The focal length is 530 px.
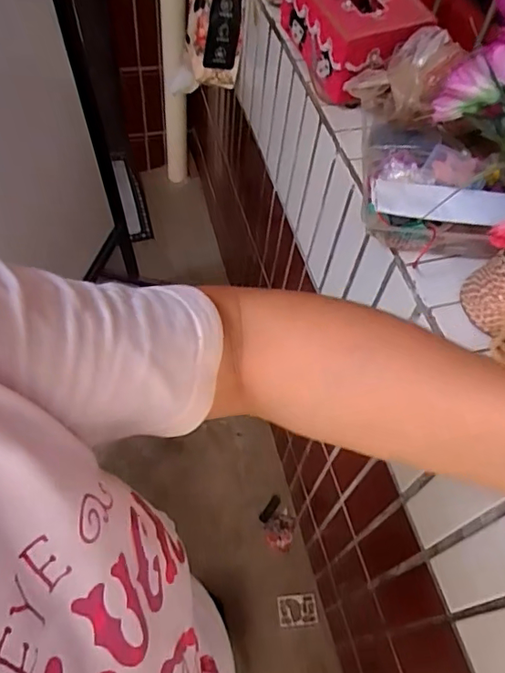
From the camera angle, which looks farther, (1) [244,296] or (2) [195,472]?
(2) [195,472]

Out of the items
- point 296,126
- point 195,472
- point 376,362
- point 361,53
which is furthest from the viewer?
point 195,472

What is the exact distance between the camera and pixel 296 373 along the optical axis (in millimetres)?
311

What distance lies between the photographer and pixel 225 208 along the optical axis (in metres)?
1.803

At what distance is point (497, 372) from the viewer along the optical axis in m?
0.270

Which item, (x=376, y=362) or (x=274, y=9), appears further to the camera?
(x=274, y=9)

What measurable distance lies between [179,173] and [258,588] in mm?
1371

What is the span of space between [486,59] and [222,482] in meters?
1.161

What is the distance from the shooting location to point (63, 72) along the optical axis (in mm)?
1251

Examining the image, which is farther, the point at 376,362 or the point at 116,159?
the point at 116,159

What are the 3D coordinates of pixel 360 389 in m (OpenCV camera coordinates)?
(0.057, 0.028, 0.283)

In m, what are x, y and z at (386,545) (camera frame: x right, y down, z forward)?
(0.218, 0.341, 0.894)

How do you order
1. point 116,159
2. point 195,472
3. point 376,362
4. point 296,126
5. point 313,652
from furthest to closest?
1. point 116,159
2. point 195,472
3. point 313,652
4. point 296,126
5. point 376,362

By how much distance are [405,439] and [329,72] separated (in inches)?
24.13

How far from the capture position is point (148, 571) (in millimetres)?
274

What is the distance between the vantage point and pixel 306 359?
30.6 centimetres

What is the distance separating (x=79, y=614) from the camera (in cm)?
23.2

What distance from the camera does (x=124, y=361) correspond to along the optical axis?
0.842 ft

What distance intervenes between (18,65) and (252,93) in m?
0.657

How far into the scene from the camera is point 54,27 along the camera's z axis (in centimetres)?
112.1

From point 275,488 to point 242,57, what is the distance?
1.009m

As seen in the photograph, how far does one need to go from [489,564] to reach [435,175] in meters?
0.438

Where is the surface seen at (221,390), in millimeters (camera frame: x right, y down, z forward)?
(-21, 35, 348)
